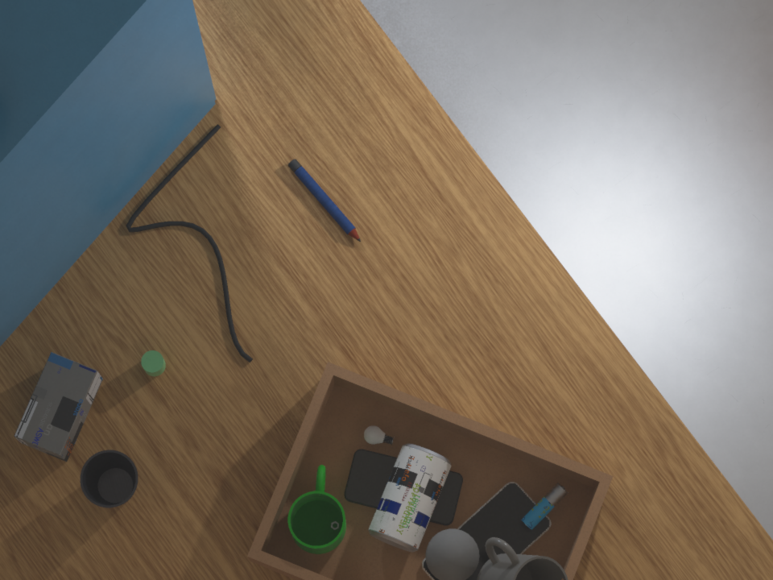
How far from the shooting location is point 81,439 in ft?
10.152

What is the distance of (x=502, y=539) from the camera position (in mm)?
3061

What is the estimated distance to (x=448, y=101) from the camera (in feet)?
12.920

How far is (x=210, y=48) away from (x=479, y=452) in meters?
0.634

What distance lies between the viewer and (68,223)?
2.980m

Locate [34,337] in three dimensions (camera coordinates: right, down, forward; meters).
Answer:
(-0.449, 0.061, 3.119)

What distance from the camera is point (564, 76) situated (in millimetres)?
3947

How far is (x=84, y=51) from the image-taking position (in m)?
2.600

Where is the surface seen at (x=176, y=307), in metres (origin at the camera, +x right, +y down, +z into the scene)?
(-0.268, 0.022, 3.127)

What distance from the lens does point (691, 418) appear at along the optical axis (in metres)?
3.841

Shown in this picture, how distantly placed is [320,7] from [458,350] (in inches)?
19.26

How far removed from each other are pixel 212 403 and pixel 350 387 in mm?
180

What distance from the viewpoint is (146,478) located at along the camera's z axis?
10.121 ft

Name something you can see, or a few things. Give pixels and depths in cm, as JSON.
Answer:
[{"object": "battery", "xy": [544, 506], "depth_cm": 304.5}, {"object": "can", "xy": [410, 497], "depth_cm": 301.3}]

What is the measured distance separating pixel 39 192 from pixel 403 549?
66.4 cm

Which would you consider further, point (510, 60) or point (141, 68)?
point (510, 60)

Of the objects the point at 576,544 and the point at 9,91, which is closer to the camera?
the point at 9,91

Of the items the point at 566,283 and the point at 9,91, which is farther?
the point at 566,283
